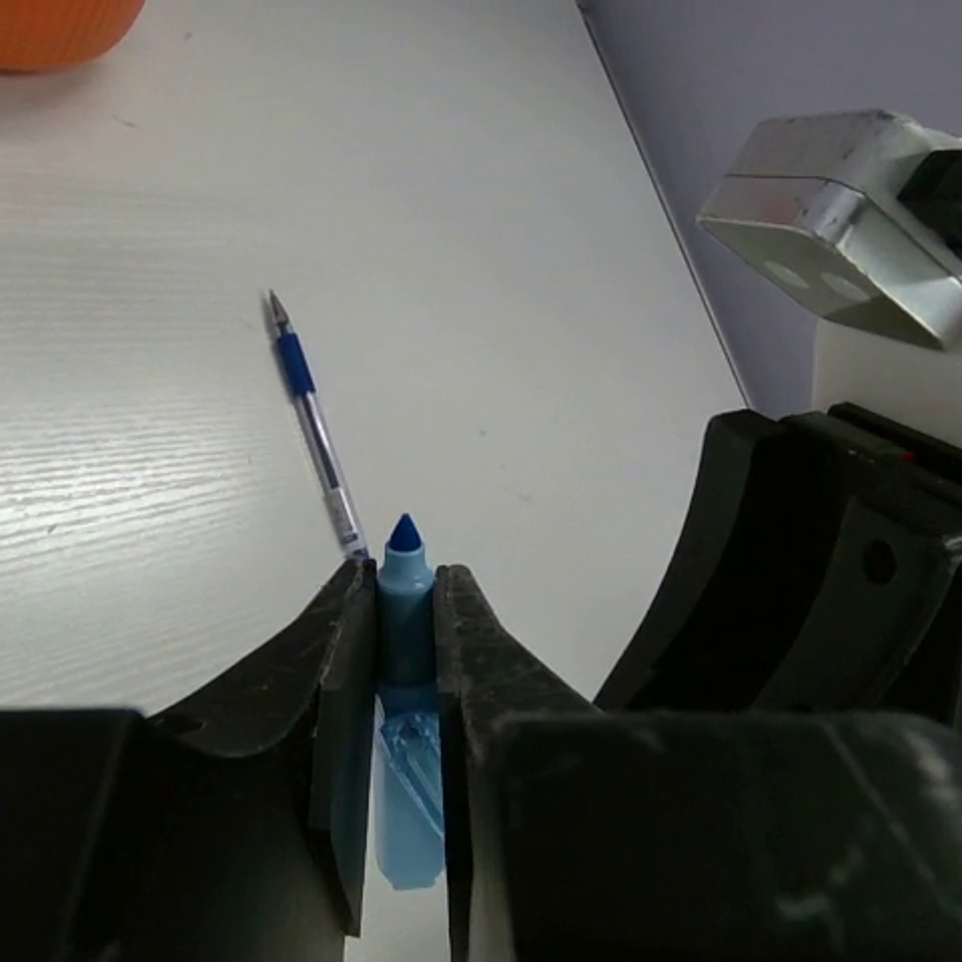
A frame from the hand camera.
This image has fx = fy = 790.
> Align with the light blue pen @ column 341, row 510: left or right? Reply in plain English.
I'm going with left.
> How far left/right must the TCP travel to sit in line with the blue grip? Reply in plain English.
6 centimetres left.
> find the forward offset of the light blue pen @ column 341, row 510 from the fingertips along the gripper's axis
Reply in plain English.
Something like 13 centimetres.
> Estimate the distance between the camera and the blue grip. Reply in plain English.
Roughly 36 centimetres from the viewpoint.
